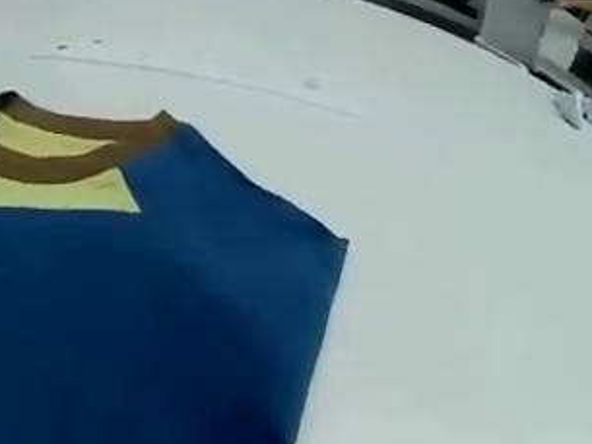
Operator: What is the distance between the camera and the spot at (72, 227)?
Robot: 156 millimetres.
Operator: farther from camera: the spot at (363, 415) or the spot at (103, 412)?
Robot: The spot at (363, 415).
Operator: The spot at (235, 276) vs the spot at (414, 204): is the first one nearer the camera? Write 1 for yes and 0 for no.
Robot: 1
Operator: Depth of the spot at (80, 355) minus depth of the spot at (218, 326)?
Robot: -21 millimetres.
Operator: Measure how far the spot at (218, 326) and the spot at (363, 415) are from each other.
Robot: 63 millimetres.
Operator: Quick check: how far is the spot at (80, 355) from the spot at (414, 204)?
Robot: 198 millimetres.
